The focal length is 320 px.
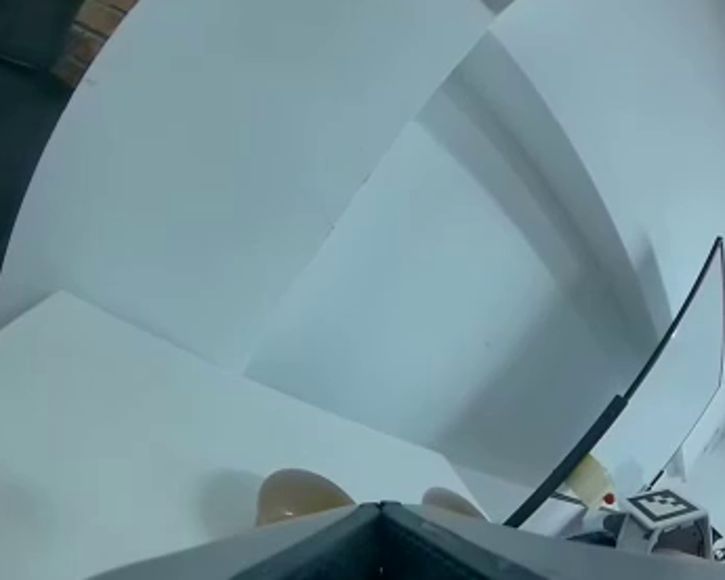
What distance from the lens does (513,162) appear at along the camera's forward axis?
2.377 feet

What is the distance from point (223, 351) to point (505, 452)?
1.089 meters

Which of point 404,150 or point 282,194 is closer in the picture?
point 282,194

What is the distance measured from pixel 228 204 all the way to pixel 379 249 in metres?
0.349

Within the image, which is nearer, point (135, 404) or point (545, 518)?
point (135, 404)

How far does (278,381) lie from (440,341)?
16.42 inches

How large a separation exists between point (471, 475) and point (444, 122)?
3.730 feet

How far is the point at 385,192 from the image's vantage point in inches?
25.89

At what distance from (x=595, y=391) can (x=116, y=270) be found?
1.597 meters

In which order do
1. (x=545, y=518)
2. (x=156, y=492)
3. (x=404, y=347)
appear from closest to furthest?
(x=156, y=492), (x=404, y=347), (x=545, y=518)

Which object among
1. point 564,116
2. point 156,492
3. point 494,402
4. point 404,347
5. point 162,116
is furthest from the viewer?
point 494,402

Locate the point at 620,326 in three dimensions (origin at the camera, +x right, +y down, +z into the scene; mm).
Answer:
(1030, 106, 1050)

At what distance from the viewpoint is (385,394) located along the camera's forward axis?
0.790 m

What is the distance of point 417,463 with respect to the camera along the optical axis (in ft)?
1.825

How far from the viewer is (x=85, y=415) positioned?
0.220 meters

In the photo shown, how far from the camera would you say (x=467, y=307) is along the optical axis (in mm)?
794

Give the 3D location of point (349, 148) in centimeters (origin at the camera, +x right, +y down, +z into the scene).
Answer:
(-1.8, -19.9, 43.8)

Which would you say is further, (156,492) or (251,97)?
(251,97)

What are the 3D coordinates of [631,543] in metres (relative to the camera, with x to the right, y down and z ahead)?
(0.221, 0.193, 0.154)

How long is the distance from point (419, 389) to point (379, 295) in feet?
0.992

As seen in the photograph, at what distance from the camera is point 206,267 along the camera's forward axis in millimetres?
419

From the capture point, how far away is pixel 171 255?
40.0cm

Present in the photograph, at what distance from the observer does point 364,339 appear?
0.730 m
